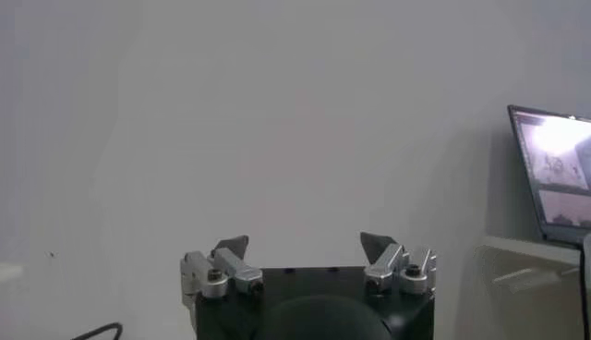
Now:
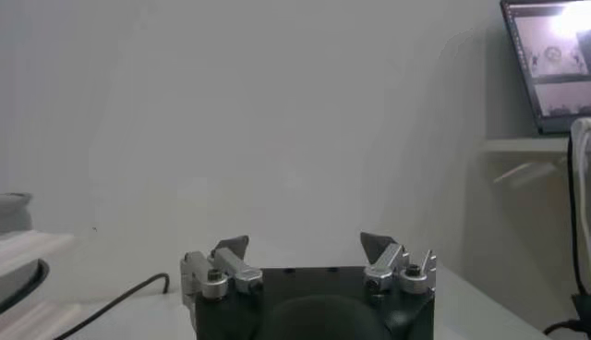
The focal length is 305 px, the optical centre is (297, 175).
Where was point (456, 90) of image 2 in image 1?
[461, 180]
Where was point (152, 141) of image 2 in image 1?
[146, 175]
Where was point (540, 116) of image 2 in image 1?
[544, 222]
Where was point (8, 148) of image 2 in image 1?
out of view
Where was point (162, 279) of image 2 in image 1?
[114, 330]
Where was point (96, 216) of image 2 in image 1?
[60, 244]
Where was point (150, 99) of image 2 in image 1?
[154, 132]
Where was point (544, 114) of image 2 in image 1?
[548, 220]
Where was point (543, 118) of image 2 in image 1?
[547, 224]
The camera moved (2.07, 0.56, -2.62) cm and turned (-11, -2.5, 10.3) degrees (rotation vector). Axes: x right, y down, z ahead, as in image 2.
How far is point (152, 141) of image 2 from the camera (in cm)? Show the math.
Same point in image 1: (146, 175)
Lens distortion: small
With the camera's turn undone = (146, 175) rotated by (11, 2.5, -10.3) degrees = (158, 142)
Shift in x = 158 - 152 = 6 px, too small to triangulate
Depth ≈ 52.8 cm
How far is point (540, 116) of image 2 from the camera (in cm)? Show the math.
Same point in image 1: (544, 222)
Lens distortion: small
With the camera's turn undone = (544, 222) rotated by (11, 2.5, -10.3) degrees = (567, 116)
Shift in x = 567 - 540 = 27 px
Pixels from centre = 567 - 297 = 270 px
Depth = (focal length × move right - pixels from centre × move ahead) / shift = (305 × 2.07 - 270 × (-2.62)) / 27 = (631.35 - (-707.4)) / 27 = 1338.75 / 27 = 49.6 cm
